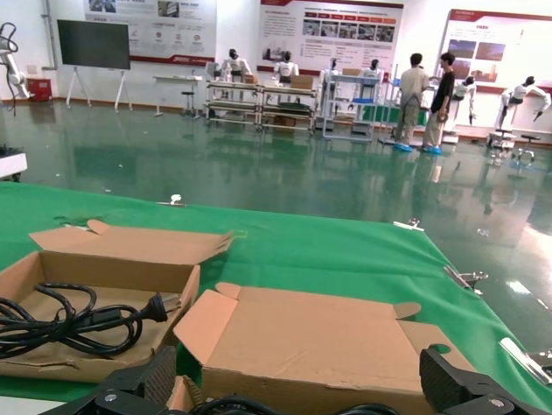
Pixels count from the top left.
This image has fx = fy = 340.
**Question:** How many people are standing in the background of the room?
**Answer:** Two people.

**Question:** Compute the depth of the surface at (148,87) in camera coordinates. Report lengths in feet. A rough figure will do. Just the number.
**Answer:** 21

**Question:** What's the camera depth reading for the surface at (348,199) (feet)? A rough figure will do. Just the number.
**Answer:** 11

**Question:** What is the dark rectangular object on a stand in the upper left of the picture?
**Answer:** It is a large display screen.

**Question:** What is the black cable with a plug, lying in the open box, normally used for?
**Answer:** It is used to connect an electrical device to a power supply.

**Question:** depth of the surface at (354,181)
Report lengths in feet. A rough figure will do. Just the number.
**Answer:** 13

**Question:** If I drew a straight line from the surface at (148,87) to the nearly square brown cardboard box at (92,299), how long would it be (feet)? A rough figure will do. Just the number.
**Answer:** 22

